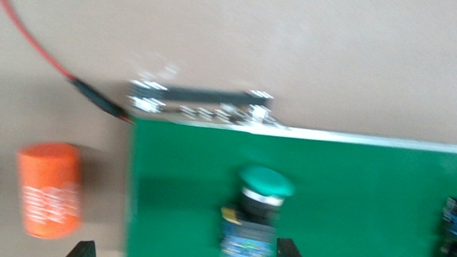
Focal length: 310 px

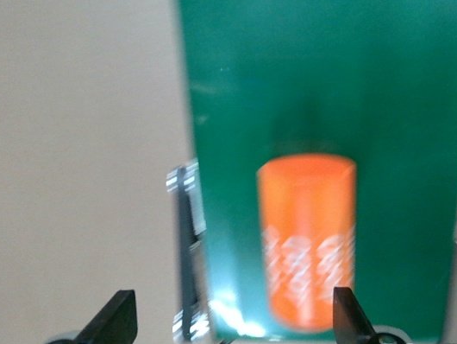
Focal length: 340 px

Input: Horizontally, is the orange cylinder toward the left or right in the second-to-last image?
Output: left
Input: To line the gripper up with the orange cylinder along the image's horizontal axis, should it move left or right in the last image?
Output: right
